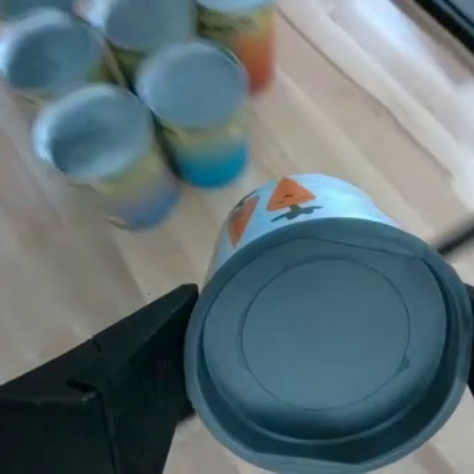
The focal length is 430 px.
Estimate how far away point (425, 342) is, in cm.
9.7
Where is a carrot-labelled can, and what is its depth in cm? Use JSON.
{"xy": [324, 335], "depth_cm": 9.5}
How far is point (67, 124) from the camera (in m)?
0.277
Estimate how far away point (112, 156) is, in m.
0.273
